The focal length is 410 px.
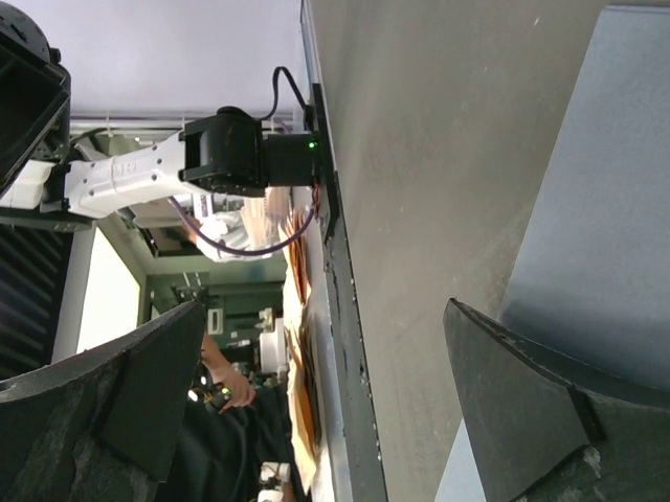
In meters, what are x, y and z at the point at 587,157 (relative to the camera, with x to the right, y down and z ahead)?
(0.063, -0.024, 0.101)

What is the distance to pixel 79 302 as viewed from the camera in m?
3.686

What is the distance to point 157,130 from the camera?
79.2cm

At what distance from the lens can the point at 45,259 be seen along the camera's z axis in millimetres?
3481

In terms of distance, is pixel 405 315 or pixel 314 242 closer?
pixel 405 315

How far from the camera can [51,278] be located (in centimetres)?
352.0

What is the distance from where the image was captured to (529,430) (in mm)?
87

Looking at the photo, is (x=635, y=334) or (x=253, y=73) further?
(x=253, y=73)

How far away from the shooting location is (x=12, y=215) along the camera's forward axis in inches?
18.78

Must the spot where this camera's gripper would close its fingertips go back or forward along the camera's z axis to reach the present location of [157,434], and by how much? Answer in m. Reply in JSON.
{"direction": "back", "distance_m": 0.041}

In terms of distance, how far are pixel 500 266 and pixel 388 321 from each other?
0.145 metres

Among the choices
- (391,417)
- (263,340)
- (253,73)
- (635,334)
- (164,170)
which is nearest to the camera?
(635,334)

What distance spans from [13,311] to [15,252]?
45.7 centimetres

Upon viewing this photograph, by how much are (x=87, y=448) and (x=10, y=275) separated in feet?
12.516

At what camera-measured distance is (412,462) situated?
0.808 feet

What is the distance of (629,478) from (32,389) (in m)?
0.098

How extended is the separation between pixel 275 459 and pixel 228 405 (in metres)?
0.172

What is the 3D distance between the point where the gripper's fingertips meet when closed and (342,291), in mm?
271

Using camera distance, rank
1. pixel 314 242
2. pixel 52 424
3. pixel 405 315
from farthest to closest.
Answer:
pixel 314 242 → pixel 405 315 → pixel 52 424

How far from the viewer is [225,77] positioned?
0.733m

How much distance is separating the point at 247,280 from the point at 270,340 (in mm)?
4988

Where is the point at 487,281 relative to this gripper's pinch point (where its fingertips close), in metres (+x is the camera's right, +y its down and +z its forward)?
(0.060, -0.010, 0.003)

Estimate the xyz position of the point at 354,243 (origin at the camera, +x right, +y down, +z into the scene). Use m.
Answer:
(0.018, -0.010, 0.371)

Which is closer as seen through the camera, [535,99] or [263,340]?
[535,99]

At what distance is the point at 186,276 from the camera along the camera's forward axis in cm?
562.8

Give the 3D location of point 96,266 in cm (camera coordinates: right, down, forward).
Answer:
(-247.7, 12.1, 423.3)

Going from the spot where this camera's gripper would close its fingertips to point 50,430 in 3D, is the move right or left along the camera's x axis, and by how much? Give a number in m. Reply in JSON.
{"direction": "left", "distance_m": 0.043}
